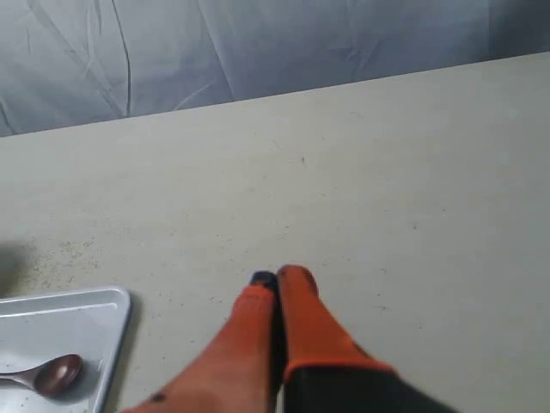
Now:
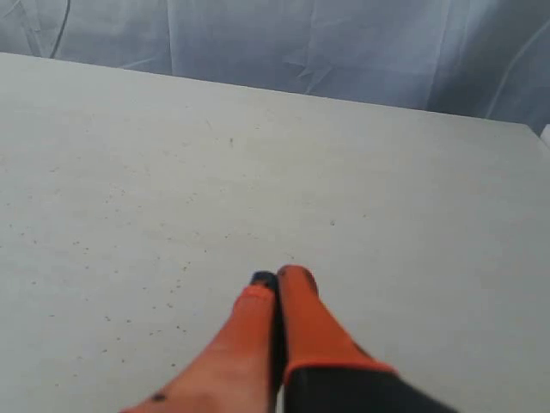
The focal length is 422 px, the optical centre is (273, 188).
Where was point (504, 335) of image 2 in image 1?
out of view
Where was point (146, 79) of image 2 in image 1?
[213, 113]
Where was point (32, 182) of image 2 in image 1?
[160, 249]
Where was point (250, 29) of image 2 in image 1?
[290, 31]
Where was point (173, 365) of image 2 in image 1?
hidden
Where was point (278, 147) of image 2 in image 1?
[347, 154]
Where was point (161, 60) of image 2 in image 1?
[218, 83]
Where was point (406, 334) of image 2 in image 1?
[502, 326]
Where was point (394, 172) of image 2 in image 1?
[465, 151]
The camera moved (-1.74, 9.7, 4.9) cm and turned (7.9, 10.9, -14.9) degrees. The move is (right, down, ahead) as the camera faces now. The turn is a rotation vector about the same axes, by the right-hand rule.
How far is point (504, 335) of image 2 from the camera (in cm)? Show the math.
Same point in image 1: out of view, so can't triangulate
Estimated depth ≈ 33.0 cm
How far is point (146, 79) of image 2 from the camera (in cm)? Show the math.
Same point in image 1: (213, 113)
Lens distortion: small
Without the rotation = (213, 113) rotated by (-7.9, -10.9, 14.9) degrees = (145, 146)
Parallax in y = 146 − 79 = 67 px
Pixels from centre = 146 − 188 = -42 px
Depth = (focal length × move down − pixels from centre × move ahead) / parallax = (422 × 9.7 − (-42) × 4.9) / 67 = (4093.4 − (-205.8)) / 67 = 4299.2 / 67 = 64.2 cm
